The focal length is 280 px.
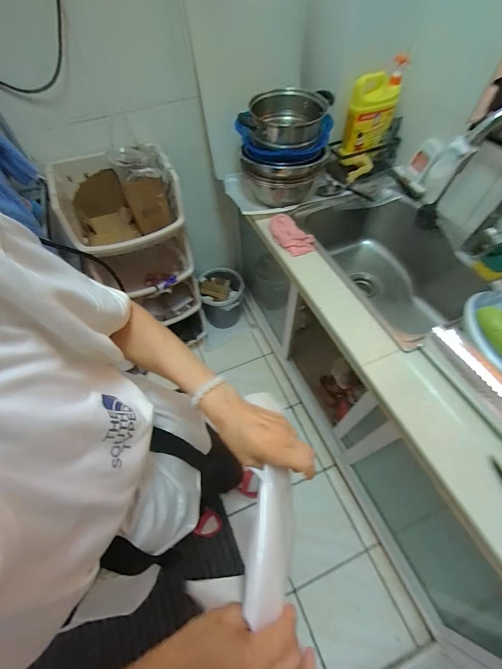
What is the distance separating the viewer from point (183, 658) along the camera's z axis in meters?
0.238

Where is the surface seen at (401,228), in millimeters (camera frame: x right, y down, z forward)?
(519, -363, 1008)

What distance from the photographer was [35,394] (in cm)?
19.9

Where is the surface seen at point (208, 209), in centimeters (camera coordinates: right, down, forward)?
(-19.0, -55.4, 127.8)

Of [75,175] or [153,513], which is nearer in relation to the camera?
[153,513]

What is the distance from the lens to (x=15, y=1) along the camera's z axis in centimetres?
63.7

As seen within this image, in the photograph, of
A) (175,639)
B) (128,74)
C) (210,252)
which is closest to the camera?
(175,639)

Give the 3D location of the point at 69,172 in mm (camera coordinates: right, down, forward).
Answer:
(-582, -519, 915)

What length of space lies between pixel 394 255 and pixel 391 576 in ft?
3.754

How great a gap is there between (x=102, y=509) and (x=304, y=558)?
1121mm

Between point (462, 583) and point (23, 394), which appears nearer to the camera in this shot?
point (23, 394)

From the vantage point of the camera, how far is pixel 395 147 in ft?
3.251

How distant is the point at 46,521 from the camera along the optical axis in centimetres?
19.6

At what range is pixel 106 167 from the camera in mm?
914

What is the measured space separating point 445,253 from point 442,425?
63.6 centimetres

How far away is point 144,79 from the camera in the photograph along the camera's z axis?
0.883 m

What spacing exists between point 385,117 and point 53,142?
3.345 feet

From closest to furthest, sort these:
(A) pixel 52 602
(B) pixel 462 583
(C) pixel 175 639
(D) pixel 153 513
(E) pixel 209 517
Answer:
(A) pixel 52 602 < (C) pixel 175 639 < (D) pixel 153 513 < (B) pixel 462 583 < (E) pixel 209 517

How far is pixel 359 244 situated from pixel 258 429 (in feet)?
3.269

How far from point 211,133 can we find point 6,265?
1.014 m

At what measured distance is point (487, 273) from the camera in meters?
0.778

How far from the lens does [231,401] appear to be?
35.0 centimetres

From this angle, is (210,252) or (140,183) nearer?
(140,183)
